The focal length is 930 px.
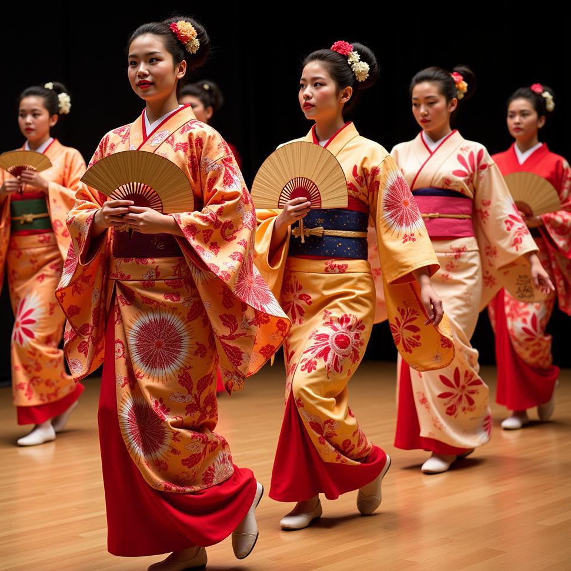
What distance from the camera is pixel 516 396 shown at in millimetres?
4961

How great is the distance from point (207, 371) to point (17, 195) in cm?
261

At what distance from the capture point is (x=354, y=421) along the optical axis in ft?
10.0

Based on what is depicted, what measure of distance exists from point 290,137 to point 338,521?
5.37m

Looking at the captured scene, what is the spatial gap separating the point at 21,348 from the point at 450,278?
2.17 metres

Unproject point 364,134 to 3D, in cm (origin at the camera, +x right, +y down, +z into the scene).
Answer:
(68, -130, 794)

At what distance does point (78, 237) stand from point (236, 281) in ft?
1.48

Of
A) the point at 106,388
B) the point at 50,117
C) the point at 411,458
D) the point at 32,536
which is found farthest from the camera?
the point at 50,117

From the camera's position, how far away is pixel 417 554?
2.73m

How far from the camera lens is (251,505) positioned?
267 cm

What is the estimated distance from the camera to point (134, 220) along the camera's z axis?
2.38m

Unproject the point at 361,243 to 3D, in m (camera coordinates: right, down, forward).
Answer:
(0.26, -0.14, 3.20)

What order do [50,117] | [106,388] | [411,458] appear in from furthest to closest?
[50,117] > [411,458] > [106,388]

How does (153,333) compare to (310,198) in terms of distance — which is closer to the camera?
(153,333)

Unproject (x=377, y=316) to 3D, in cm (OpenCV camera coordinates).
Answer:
(37, 12, 378)

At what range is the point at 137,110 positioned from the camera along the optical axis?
7227mm

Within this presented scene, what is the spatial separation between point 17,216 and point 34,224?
0.10 meters

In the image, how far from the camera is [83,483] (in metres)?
3.72

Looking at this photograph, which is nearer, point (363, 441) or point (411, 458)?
point (363, 441)

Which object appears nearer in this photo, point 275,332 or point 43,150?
point 275,332

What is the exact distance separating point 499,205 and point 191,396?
2061 millimetres

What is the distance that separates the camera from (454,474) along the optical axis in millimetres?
3844

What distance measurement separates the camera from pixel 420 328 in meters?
3.30
